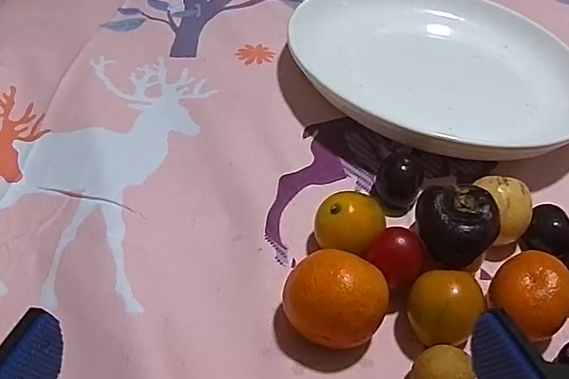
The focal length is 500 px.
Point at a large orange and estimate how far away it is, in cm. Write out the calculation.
Position in the image: (333, 298)
Edges: (288, 277), (381, 320)
Apparent size = √((381 - 288)² + (320 - 277)²) = 102 px
Real size ≈ 4.5 cm
Distance = focal length × real size / apparent size = 500 × 4.5 / 102 = 22.1 cm
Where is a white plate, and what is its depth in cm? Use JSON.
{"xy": [441, 70], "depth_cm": 39.5}
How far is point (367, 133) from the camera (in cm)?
34.1
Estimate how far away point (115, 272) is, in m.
0.247
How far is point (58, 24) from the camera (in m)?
0.456
